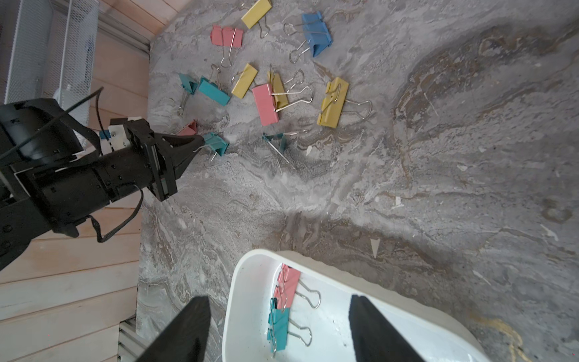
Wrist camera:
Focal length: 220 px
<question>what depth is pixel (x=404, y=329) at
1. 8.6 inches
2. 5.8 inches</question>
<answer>1.</answer>
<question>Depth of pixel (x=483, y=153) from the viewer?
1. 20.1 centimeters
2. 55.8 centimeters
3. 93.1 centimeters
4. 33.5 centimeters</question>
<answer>1.</answer>
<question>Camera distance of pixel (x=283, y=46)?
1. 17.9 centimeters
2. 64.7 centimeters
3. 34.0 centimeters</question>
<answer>3.</answer>
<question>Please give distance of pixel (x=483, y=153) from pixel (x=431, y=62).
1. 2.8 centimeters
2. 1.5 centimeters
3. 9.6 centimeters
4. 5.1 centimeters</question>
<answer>3.</answer>
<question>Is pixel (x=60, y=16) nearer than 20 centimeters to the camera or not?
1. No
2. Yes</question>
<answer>1.</answer>
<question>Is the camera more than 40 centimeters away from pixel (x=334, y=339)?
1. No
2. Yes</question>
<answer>1.</answer>
